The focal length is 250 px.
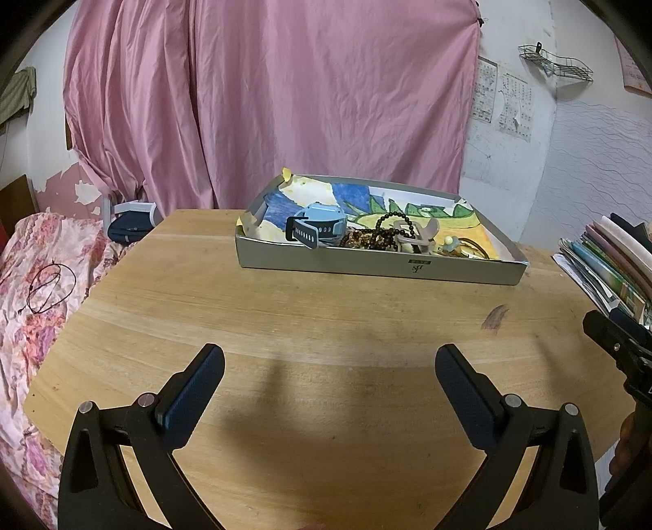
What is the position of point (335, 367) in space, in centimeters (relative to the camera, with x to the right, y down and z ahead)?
(0.6, 6.5, 16.9)

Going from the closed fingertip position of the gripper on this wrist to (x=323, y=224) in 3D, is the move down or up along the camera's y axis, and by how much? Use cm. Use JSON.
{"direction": "up", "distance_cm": 8.6}

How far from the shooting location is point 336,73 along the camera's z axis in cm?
61.3

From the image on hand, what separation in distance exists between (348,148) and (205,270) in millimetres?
703

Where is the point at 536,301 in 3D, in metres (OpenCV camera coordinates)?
(0.273, 0.035, 0.240)

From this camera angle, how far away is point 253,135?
2.488 ft

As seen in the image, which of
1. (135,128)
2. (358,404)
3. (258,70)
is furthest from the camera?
(258,70)

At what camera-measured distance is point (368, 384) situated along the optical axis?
15.8 cm

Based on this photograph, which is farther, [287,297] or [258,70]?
[258,70]

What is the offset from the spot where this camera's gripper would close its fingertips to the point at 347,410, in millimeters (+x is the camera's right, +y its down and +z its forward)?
(13, 51, 11)

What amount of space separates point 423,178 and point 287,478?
0.921 metres

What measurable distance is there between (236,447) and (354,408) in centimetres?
7.8

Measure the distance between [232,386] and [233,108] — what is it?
84.8 centimetres

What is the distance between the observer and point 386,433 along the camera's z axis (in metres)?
0.128

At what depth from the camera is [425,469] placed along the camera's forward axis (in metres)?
0.107

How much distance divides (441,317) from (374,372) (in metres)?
0.091

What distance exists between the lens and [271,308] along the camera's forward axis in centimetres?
21.0

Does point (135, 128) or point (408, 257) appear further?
point (135, 128)

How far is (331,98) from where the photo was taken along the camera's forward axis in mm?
670

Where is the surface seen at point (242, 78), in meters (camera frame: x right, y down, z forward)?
(-0.287, -0.662, 0.617)

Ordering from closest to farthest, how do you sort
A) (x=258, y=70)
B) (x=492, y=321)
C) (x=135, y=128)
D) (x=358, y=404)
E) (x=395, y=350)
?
(x=358, y=404) < (x=395, y=350) < (x=492, y=321) < (x=135, y=128) < (x=258, y=70)

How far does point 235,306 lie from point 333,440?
0.137 metres

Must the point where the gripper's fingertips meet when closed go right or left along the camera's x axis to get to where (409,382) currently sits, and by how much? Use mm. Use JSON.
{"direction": "right", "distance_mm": 59}

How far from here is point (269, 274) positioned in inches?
9.76

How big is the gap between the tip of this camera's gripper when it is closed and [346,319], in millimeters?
78

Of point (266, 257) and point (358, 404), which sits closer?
point (358, 404)

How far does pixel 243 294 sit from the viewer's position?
0.222m
